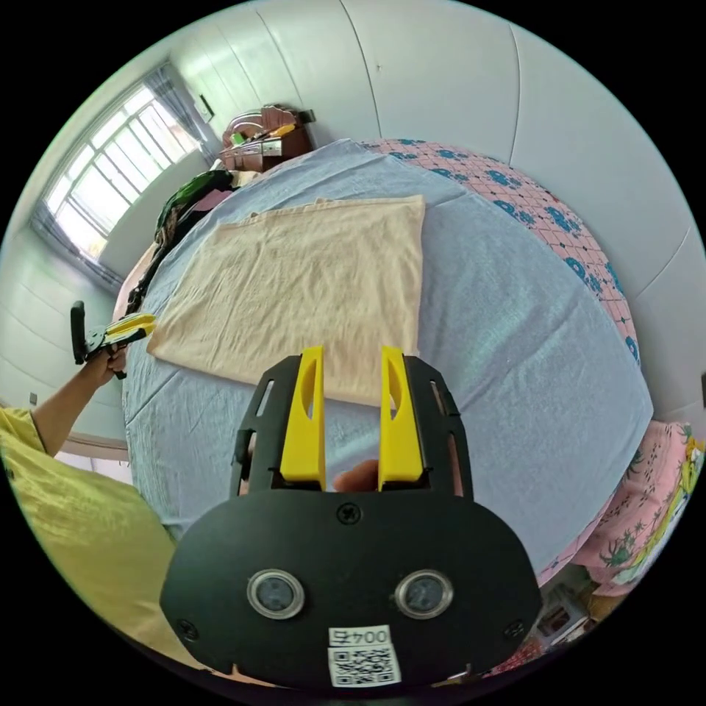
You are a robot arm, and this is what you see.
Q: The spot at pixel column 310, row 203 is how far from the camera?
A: 34.7 centimeters.
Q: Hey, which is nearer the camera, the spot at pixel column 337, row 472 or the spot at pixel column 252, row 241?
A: The spot at pixel column 337, row 472.
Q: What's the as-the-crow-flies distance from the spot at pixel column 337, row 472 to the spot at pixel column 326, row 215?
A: 37.9 centimeters.
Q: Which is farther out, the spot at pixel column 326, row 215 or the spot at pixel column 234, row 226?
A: The spot at pixel column 234, row 226.
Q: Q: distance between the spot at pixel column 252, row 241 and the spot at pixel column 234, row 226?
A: 11.3 centimeters.
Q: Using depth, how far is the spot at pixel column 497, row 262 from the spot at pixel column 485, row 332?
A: 11.4 centimeters.
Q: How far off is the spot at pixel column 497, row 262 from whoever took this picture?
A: 21.9 centimeters.
